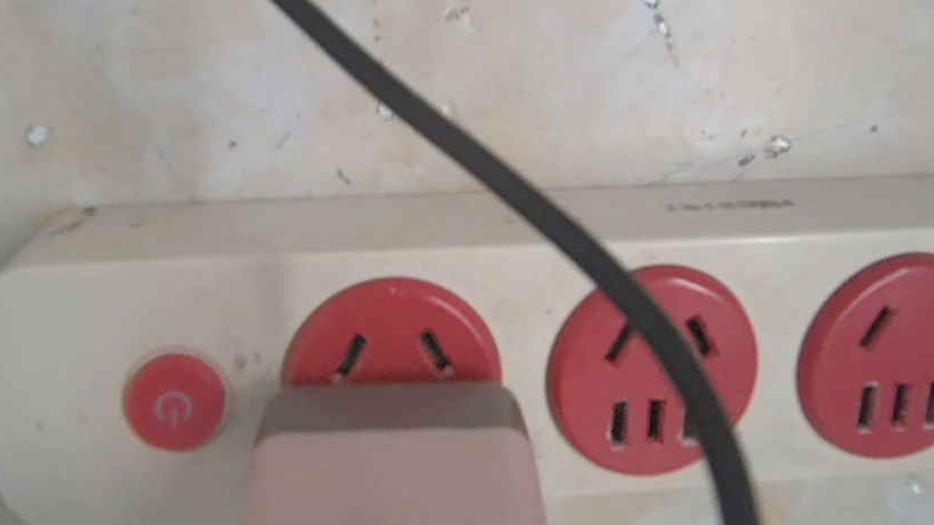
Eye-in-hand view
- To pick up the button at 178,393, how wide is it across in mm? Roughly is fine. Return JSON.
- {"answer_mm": 16}
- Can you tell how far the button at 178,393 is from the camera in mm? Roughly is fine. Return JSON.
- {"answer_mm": 121}
